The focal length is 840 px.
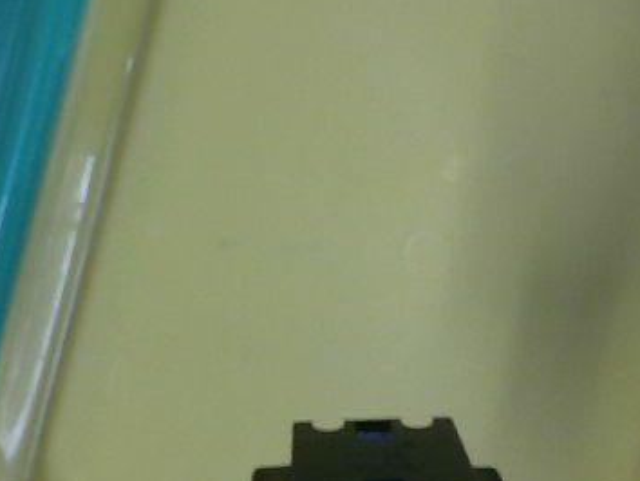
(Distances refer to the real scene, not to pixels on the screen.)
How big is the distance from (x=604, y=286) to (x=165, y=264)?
0.149 metres

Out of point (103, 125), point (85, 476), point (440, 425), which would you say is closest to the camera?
point (440, 425)

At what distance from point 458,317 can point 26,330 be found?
13.8 cm

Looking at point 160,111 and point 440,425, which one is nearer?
point 440,425

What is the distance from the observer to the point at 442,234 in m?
0.280

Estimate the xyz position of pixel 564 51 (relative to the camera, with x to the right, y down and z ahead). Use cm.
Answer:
(8.1, -6.3, 27.8)

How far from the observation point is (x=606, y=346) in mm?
294

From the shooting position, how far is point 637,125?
0.285 meters

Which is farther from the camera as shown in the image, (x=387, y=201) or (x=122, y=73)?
(x=387, y=201)

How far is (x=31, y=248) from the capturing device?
9.25 inches

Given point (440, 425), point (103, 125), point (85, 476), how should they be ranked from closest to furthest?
point (440, 425) → point (103, 125) → point (85, 476)

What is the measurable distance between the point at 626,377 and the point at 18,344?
20.2 centimetres

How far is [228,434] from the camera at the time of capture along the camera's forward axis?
10.97 inches

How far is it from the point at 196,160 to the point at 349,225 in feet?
0.177

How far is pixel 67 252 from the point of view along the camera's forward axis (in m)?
0.255

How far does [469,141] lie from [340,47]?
0.052 m

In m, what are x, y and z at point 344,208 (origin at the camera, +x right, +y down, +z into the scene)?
(0.008, -0.010, 0.274)

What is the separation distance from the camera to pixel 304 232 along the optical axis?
27.3 centimetres

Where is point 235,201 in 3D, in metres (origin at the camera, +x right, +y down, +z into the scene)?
(-0.027, -0.012, 0.268)

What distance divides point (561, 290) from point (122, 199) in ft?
0.491

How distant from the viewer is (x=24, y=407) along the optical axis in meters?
0.257

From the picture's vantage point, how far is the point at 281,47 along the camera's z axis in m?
0.264

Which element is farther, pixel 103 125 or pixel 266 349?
pixel 266 349
